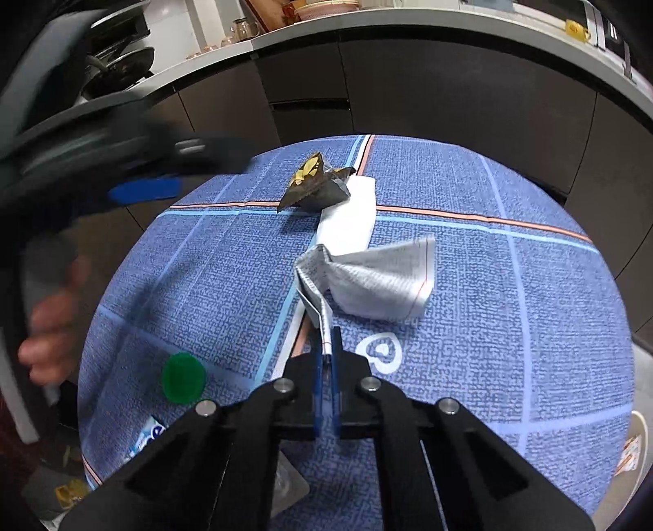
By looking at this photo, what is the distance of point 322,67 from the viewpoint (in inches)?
22.36

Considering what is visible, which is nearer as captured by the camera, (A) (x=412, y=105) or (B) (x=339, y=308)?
(B) (x=339, y=308)

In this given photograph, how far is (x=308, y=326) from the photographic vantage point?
15.9 cm

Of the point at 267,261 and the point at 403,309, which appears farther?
the point at 267,261

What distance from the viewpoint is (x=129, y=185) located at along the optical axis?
0.122 m

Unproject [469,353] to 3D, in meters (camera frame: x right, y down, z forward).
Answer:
(0.085, 0.049, 0.128)

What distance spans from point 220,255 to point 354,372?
0.570ft

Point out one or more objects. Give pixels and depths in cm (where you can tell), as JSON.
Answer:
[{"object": "green cap", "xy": [183, 377], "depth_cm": 14.4}, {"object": "blue checked cloth", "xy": [509, 347], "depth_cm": 12.2}, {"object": "bin", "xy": [634, 445]}, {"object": "blue-and-white packet", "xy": [149, 435]}, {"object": "white slip", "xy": [349, 220], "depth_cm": 19.9}]

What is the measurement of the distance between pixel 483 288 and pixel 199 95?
0.863m

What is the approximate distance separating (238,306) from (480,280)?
178mm

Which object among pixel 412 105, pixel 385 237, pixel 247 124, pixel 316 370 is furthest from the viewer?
pixel 247 124

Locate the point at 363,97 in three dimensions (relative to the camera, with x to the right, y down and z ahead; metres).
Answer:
(0.105, -0.503, 0.594)

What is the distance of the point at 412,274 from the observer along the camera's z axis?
0.436 ft

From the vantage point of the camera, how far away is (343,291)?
14.0 centimetres

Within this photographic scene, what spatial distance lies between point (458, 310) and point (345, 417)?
11.5cm

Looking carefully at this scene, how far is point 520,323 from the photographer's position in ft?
0.421

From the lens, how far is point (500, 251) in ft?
0.542

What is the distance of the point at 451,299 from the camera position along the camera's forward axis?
0.152 metres
